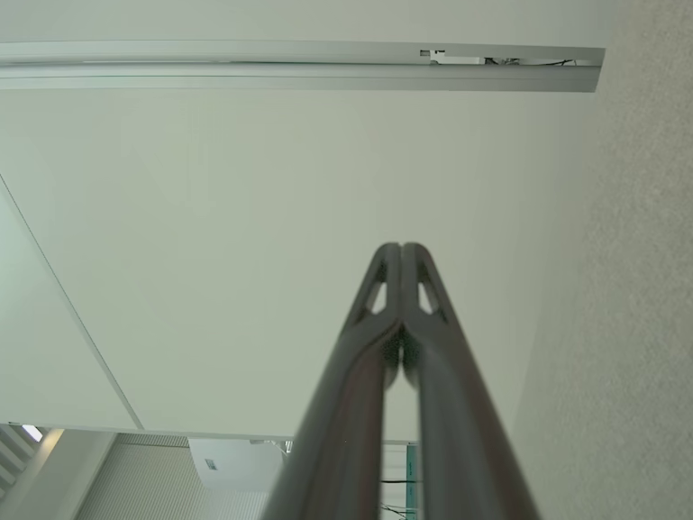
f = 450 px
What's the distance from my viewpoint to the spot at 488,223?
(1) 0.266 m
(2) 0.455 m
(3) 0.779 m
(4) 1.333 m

3

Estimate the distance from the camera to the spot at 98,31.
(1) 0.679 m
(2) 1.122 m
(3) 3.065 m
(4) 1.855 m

1

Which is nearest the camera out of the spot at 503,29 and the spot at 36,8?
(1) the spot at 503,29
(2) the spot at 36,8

1

